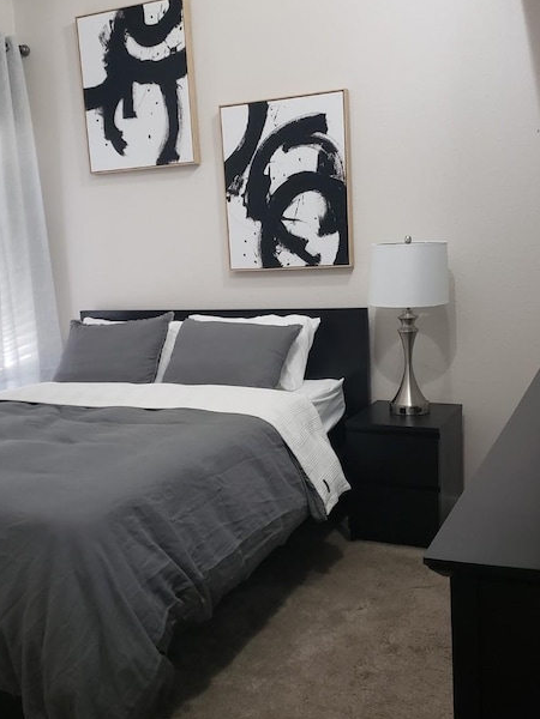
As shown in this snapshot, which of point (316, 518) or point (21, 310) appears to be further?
point (21, 310)

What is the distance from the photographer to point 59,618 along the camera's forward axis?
6.18 ft

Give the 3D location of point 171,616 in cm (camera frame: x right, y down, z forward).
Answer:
(-26, 67, 212)

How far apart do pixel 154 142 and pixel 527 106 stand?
5.89 feet

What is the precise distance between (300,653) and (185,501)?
25.6 inches

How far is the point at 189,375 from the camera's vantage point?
11.6 feet

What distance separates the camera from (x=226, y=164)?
3.91 meters

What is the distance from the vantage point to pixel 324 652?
254 centimetres

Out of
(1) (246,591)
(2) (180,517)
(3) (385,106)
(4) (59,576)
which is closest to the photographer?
(4) (59,576)

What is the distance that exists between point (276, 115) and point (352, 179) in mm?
470

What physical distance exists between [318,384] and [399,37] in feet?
5.09

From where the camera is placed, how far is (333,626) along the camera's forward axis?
2.71 metres

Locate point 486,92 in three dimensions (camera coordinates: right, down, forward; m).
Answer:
(0.91, -1.12, 3.41)

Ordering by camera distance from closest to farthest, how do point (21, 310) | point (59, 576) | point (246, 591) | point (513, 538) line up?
point (513, 538) → point (59, 576) → point (246, 591) → point (21, 310)

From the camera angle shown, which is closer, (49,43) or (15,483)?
(15,483)

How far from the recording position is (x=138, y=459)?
243 centimetres

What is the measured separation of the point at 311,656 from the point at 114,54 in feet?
10.1

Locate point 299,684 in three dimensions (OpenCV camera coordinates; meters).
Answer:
(0.08, 0.94, 2.37)

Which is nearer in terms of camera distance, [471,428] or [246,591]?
[246,591]

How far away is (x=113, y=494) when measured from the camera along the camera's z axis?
2.14 metres

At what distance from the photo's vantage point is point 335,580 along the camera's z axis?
3062 mm

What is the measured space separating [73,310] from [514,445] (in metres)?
3.21

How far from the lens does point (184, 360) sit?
3596mm
